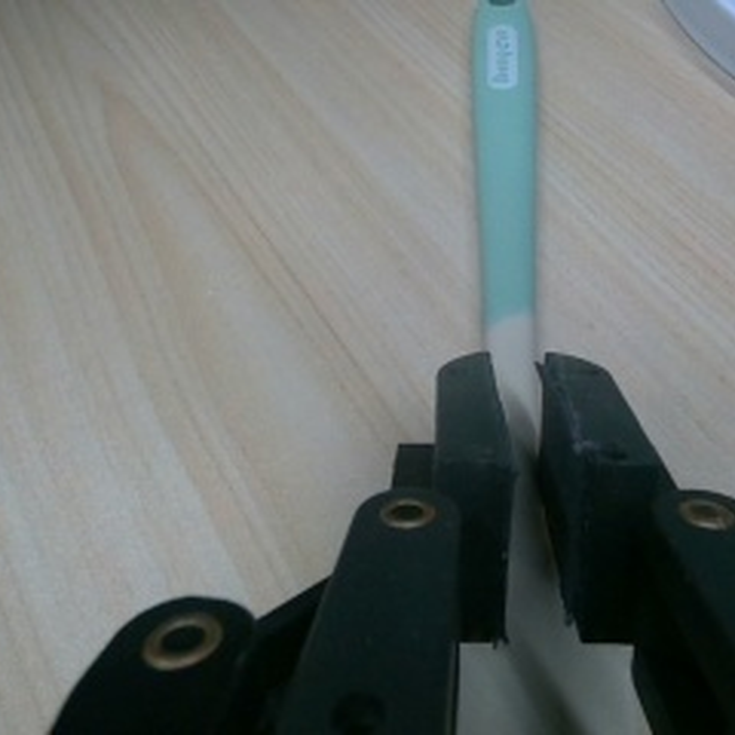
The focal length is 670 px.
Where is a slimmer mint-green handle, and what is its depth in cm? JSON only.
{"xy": [494, 59], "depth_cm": 16.2}
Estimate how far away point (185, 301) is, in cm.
13.5
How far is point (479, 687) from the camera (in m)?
0.098
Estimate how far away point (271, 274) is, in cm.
13.7
